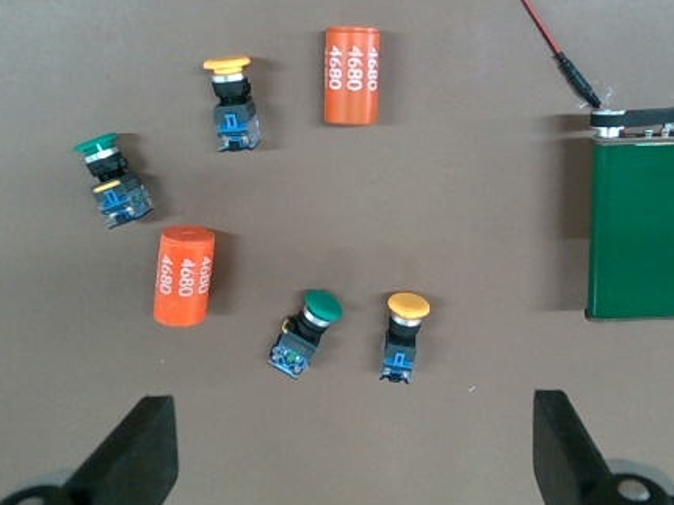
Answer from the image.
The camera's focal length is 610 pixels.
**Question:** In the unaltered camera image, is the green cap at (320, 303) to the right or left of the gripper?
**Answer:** Left

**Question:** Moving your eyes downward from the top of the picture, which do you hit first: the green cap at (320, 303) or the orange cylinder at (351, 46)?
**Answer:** The orange cylinder

